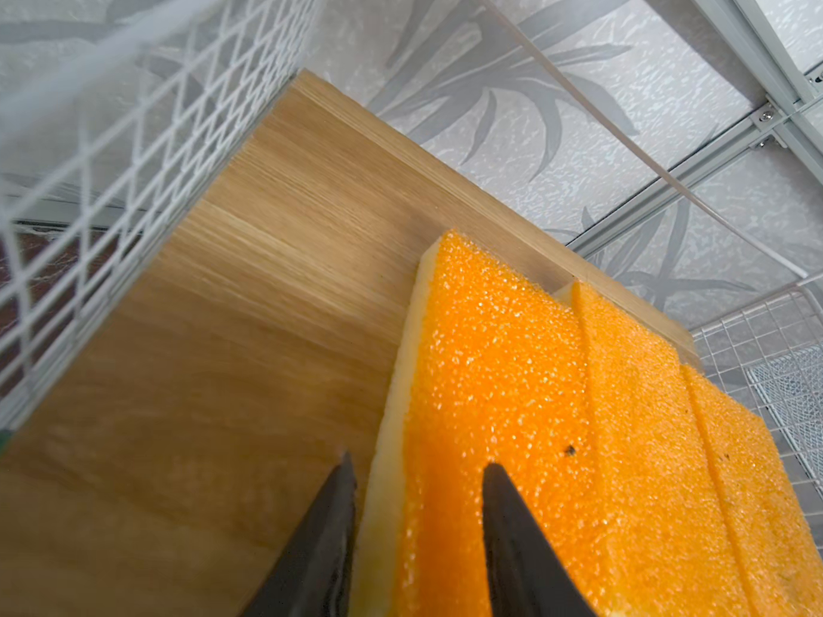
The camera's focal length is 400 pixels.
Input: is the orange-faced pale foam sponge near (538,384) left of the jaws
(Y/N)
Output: N
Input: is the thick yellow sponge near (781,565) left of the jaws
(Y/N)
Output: N
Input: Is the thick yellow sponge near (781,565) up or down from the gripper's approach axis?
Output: down
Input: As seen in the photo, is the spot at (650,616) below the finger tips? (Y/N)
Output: Y
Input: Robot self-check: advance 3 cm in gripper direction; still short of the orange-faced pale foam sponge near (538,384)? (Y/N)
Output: Y
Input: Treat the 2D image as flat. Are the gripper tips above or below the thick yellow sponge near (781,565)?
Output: above
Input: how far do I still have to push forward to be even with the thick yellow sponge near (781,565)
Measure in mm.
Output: ~27 mm
